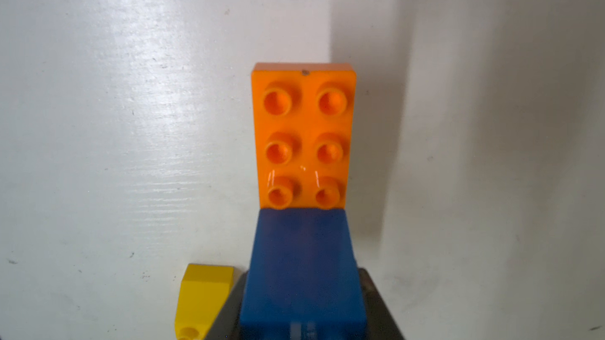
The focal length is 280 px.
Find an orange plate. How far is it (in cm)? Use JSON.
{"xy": [305, 129], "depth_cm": 9.2}
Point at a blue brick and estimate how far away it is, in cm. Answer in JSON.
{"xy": [302, 274], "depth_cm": 8.0}
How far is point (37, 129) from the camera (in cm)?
15.2
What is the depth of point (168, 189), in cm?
17.3
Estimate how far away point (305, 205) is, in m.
0.103
